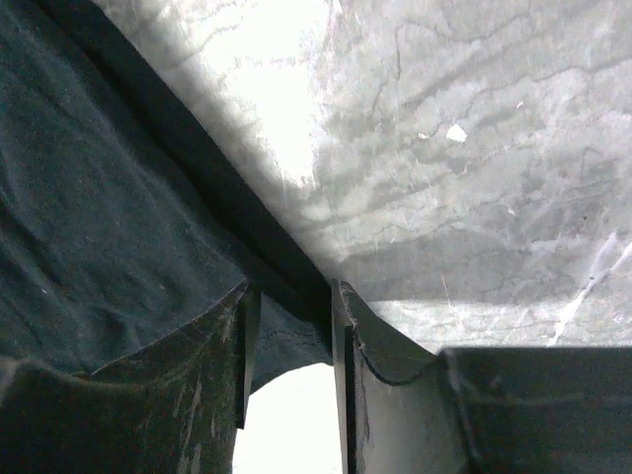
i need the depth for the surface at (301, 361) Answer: The camera is 7.2 in from the surface at (301, 361).
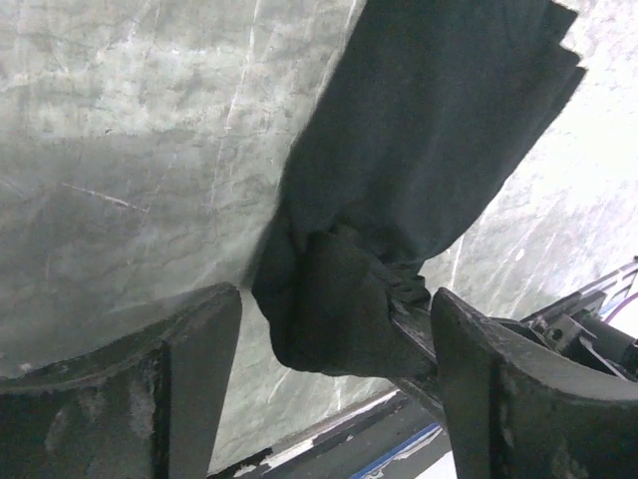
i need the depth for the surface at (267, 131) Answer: The camera is 5.4 in from the surface at (267, 131).
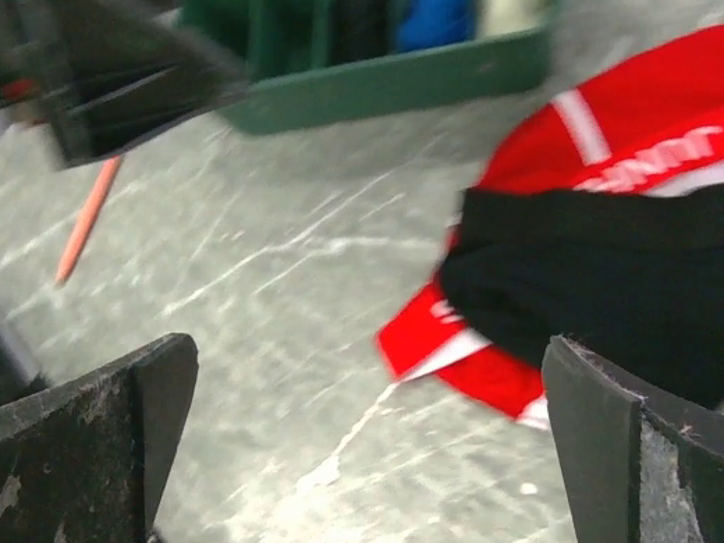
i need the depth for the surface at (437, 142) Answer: The camera is 19.3 in from the surface at (437, 142).
